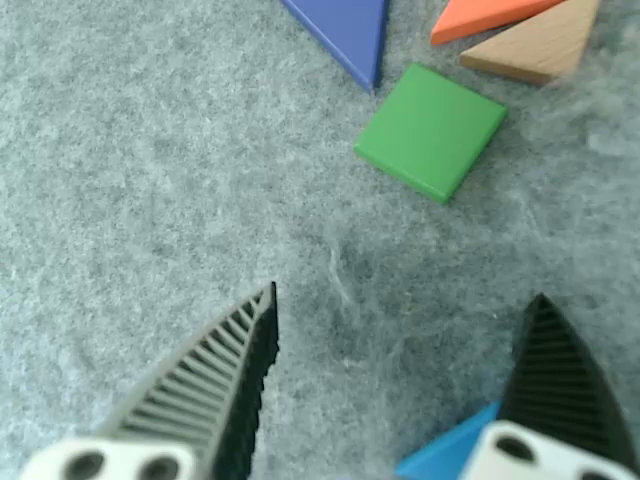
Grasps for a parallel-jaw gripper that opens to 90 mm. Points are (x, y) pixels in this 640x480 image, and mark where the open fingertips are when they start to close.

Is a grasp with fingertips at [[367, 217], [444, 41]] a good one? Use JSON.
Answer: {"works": false, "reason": "blocked"}

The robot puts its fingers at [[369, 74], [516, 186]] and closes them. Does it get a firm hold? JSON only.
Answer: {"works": false, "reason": "blocked"}

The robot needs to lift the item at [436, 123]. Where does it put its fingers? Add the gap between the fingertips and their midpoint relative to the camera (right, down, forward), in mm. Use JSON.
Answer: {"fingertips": [[323, 117], [546, 168]], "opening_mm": 75, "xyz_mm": [36, -33, 150]}

